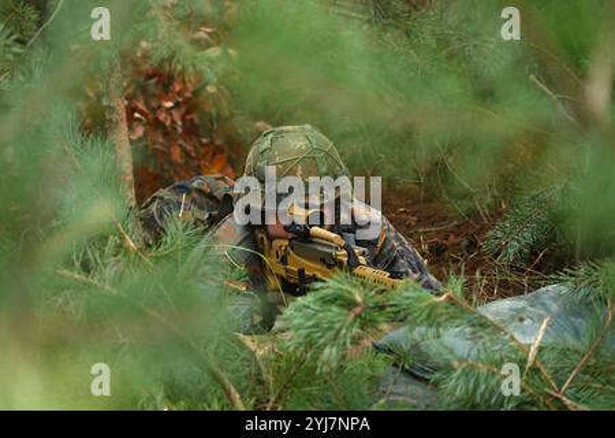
At what distance from the camera does the rifle @ <316, 259> appear in feet? Round it.
Answer:
12 ft
